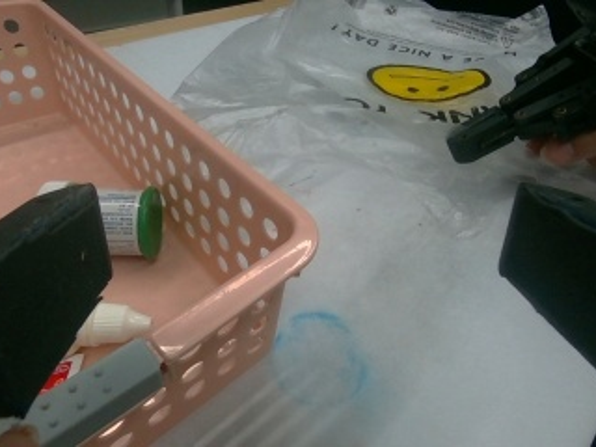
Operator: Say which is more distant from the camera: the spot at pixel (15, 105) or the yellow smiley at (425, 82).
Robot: the yellow smiley at (425, 82)
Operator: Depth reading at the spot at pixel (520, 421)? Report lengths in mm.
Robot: around 181 mm
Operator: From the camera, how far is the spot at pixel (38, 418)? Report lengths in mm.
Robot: around 87 mm
